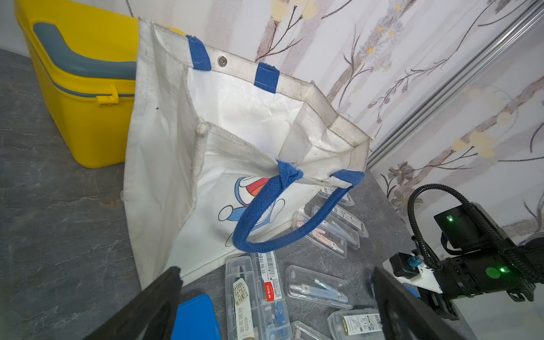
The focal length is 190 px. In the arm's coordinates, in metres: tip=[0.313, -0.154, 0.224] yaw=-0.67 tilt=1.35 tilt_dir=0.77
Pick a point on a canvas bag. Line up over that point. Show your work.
Canvas bag: pixel (229, 148)
Going straight down, the gripper lands: below the picture
Gap right in the picture ≈ -0.041 m
Gap up in the picture ≈ 0.060 m
Picture right, in the arm's axes = (cos(yaw), sin(yaw)) = (cos(-0.67), sin(-0.67)) = (0.784, -0.621)
Picture up, in the arm's axes = (-sin(yaw), cos(yaw)) = (0.621, 0.784)
Move = gap right × picture right + gap up × picture up = -0.041 × (0.784, -0.621) + 0.060 × (0.621, 0.784) = (0.005, 0.073) m
Goal = tip + move = (0.313, -0.154) + (0.005, 0.073) = (0.318, -0.081) m
Distance to move = √(0.005² + 0.073²) = 0.073 m
Already lined up (within 0.02 m)? 0.073 ≥ 0.02, so no
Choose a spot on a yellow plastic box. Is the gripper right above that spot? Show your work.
Yellow plastic box: pixel (82, 40)
Going straight down, the gripper lands: below the picture
Gap right in the picture ≈ -0.215 m
Gap up in the picture ≈ 0.206 m
Picture right, in the arm's axes = (cos(yaw), sin(yaw)) = (cos(-0.67), sin(-0.67)) = (0.784, -0.621)
Picture up, in the arm's axes = (-sin(yaw), cos(yaw)) = (0.621, 0.784)
Move = gap right × picture right + gap up × picture up = -0.215 × (0.784, -0.621) + 0.206 × (0.621, 0.784) = (-0.041, 0.295) m
Goal = tip + move = (0.313, -0.154) + (-0.041, 0.295) = (0.272, 0.141) m
Distance to move = √((-0.041)² + 0.295²) = 0.298 m
Lined up (within 0.02 m)? 0.298 ≥ 0.02, so no
